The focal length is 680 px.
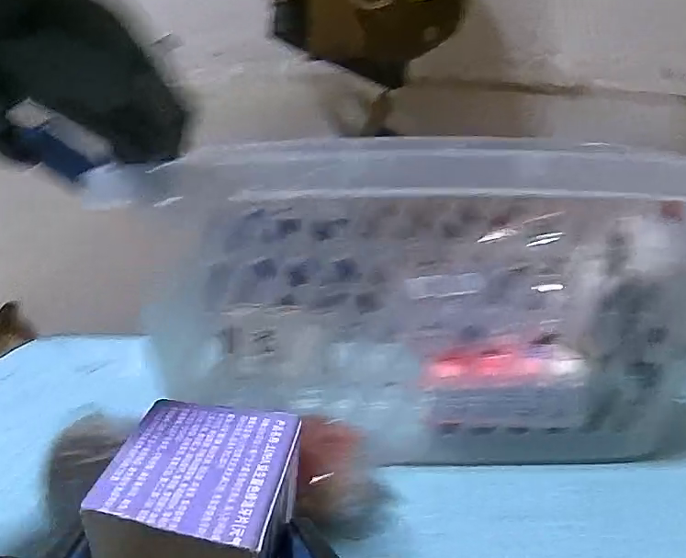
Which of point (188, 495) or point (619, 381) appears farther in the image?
point (619, 381)

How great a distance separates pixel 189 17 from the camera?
3.496 ft

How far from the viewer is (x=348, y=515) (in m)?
0.25

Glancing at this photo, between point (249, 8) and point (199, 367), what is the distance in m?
0.94

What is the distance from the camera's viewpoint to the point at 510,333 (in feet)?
0.87

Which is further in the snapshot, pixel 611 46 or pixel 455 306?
pixel 611 46

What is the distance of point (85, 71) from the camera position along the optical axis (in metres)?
0.18

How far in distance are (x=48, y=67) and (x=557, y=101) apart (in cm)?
113.7

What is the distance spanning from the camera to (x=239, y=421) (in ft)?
0.48

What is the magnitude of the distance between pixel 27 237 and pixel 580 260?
1044mm

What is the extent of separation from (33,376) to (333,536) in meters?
0.26

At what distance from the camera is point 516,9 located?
1.14 metres

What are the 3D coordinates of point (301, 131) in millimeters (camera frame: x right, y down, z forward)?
(-62, -244, 1123)

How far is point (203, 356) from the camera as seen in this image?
274 millimetres

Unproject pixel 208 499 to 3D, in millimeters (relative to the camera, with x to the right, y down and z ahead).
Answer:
(-24, 40, 120)

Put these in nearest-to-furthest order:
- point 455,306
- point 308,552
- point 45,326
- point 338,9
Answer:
point 308,552 < point 455,306 < point 338,9 < point 45,326

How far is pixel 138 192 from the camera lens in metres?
0.25

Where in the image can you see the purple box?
(195, 531)
